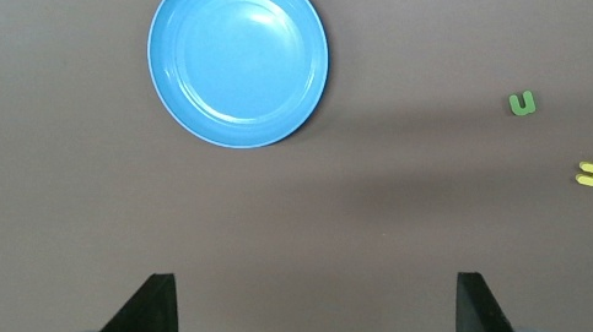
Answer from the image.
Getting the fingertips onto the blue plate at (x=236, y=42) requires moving 11.2 centimetres left, 9.7 centimetres up and 36.7 centimetres forward.
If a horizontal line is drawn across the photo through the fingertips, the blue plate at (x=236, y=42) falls above it.
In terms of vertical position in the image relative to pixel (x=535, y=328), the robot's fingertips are further up.
